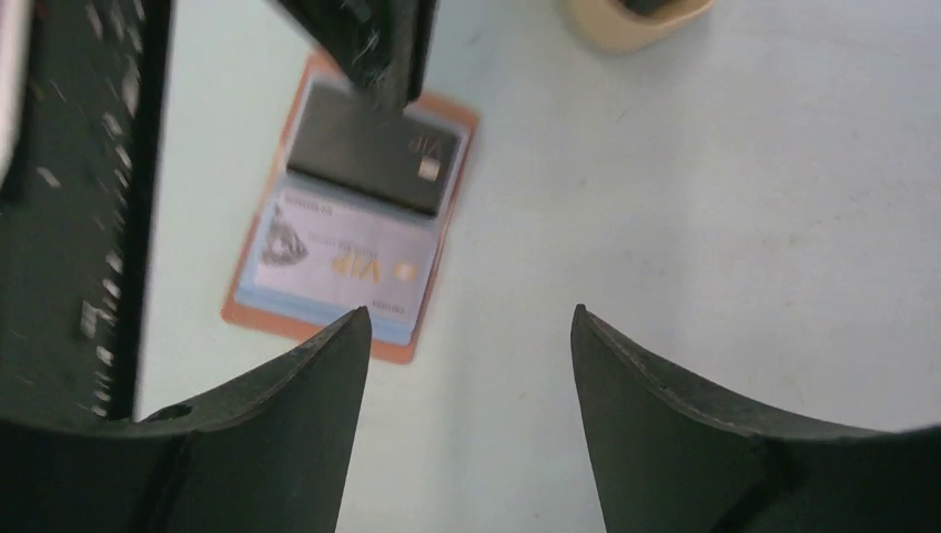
**Question:** If you had to nudge the black credit card located at (381, 154) into the gripper's reach, which direction, right or left, in the camera frame would you nudge it?
**Answer:** right

**Question:** Reading the photo row by row from the top, which of the pale credit card located at (344, 258) or the black credit card located at (381, 154) would you reach first?
**Answer:** the black credit card

**Question:** Which gripper side, right or left, should face the pale credit card located at (344, 258) for a sideways push, as the camera sees it?
**Answer:** left

